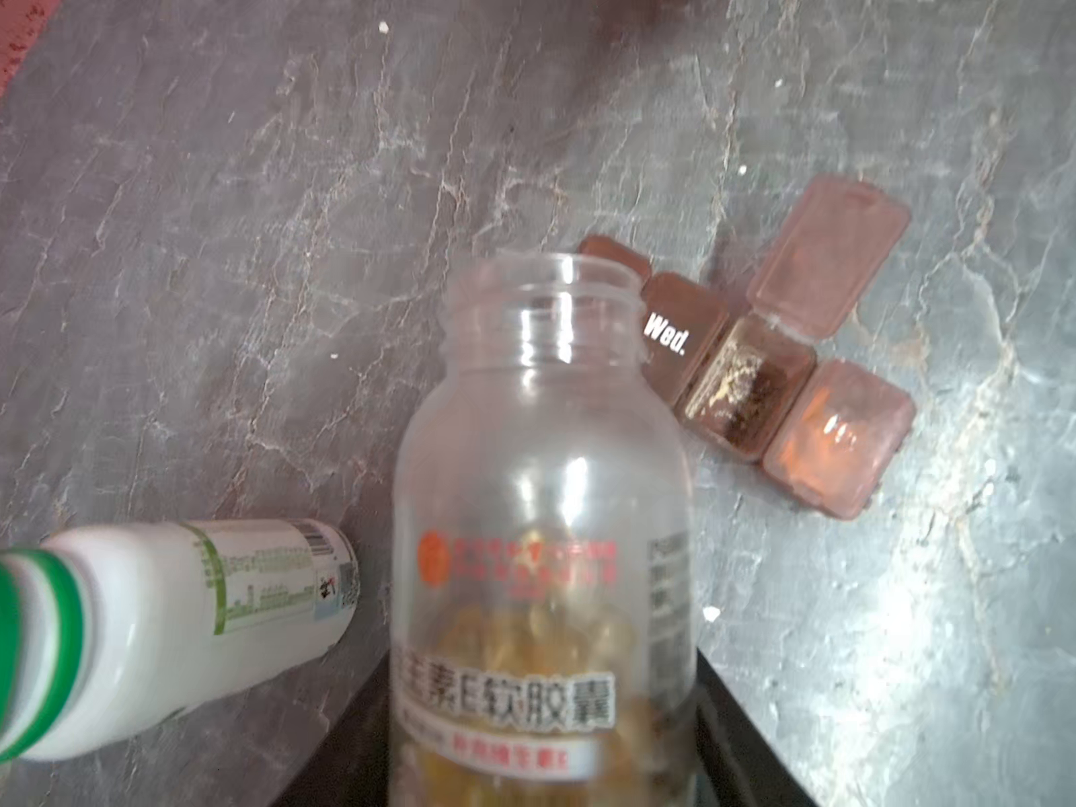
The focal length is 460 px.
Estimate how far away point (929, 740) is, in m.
0.131
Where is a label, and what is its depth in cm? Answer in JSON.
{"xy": [278, 569], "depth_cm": 14.1}
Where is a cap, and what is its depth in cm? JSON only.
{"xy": [842, 228], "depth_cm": 13.0}
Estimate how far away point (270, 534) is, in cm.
14.9
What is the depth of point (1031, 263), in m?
0.150
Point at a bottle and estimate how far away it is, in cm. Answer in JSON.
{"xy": [542, 590], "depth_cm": 5.6}
